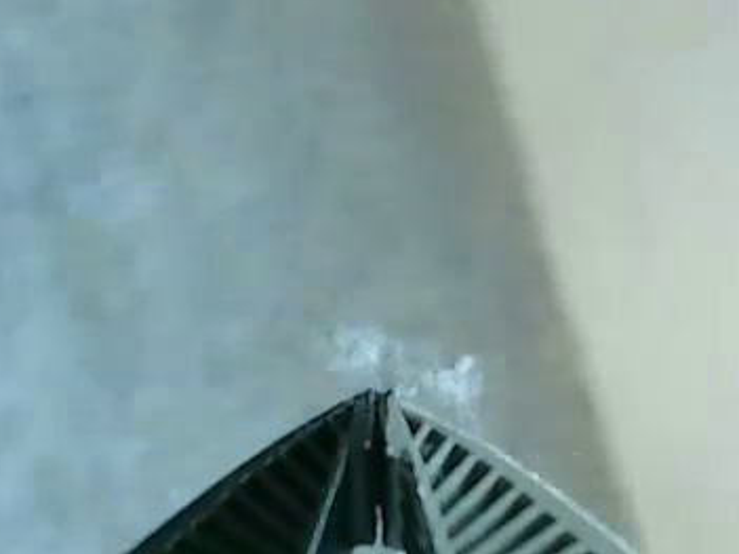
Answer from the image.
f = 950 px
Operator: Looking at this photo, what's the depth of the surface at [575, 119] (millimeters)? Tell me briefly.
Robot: Close to 456 millimeters.
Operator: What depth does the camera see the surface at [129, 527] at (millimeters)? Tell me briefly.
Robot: Somewhere near 208 millimeters.
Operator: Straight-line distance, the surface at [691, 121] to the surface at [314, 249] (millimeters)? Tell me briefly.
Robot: Looks like 221 millimeters.
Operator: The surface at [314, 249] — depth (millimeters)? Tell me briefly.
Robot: 298 millimeters, roughly.
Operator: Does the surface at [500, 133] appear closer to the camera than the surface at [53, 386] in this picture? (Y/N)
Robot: N
